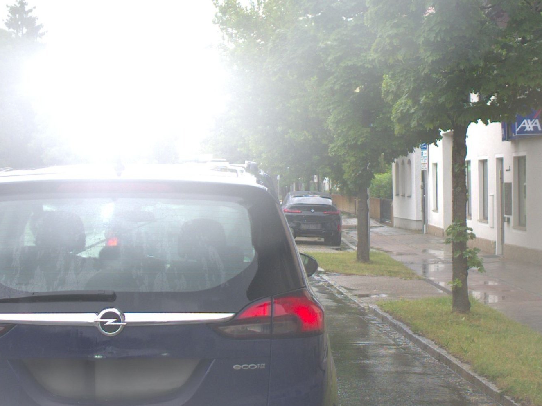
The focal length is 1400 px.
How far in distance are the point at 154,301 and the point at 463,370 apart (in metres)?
7.66

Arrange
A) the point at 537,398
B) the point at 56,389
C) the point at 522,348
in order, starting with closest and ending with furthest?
the point at 56,389, the point at 537,398, the point at 522,348

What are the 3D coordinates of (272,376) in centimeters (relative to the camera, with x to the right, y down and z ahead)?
(1, 65, 525)

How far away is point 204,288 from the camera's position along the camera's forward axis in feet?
16.8

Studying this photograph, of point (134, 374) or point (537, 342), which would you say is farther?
point (537, 342)

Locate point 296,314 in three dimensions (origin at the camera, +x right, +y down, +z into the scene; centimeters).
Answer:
(10, 42, 537)

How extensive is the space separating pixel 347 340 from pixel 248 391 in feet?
1.50

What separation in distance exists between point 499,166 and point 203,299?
32.7 meters

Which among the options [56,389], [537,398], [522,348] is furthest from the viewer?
[522,348]

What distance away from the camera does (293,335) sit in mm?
5249

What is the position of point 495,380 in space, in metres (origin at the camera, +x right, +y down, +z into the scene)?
(1.75, 1.38, 10.98)

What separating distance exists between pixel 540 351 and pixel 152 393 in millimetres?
8443

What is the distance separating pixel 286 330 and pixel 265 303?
132 millimetres

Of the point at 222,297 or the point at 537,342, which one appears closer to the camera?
the point at 222,297

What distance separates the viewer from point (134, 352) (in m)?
5.14

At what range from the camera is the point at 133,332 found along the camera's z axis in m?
5.13

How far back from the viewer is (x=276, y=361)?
5.23 m

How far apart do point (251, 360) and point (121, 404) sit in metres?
0.50

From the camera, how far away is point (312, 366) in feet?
17.2

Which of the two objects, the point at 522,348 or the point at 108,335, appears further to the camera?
the point at 522,348

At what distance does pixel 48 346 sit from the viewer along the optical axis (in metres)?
5.10

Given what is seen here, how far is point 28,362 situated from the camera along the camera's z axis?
5.13 m

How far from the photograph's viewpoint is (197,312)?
5.15m
